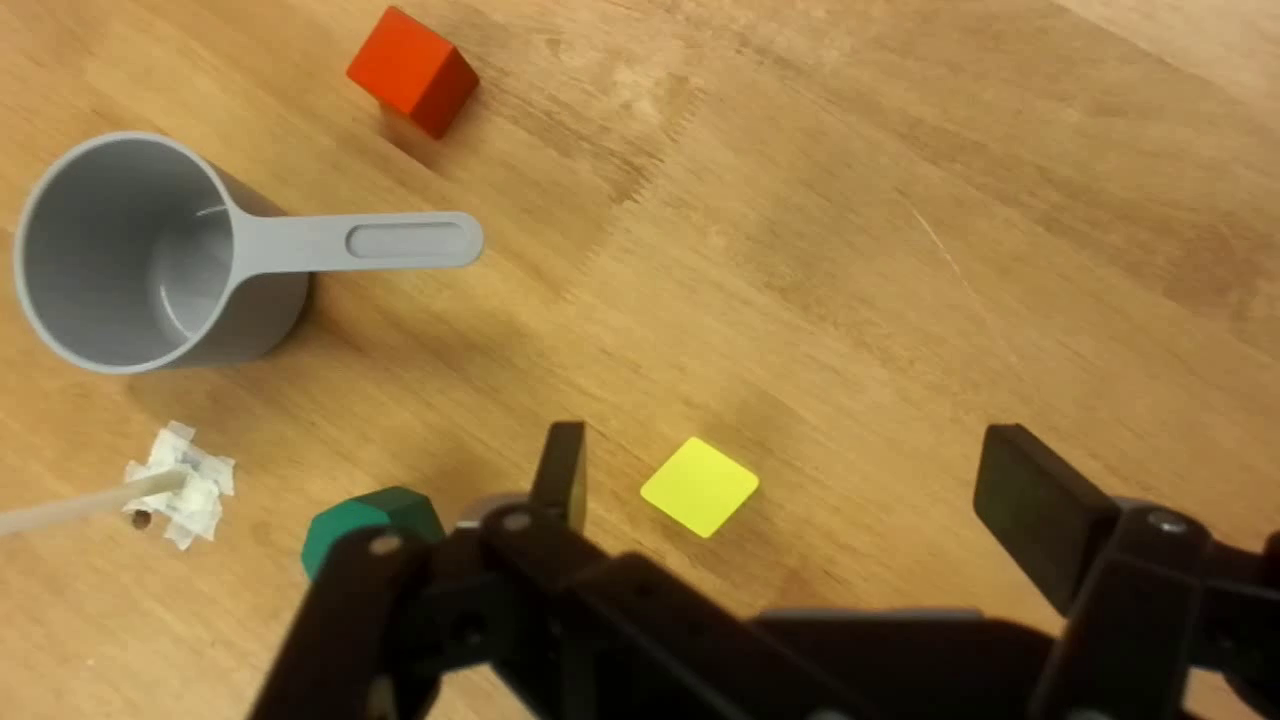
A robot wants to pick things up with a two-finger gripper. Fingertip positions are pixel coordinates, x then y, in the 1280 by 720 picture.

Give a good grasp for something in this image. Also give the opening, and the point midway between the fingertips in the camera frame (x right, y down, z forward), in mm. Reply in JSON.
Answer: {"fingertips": [[646, 436], [758, 522]], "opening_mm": 53, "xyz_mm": [22, 44, 278]}

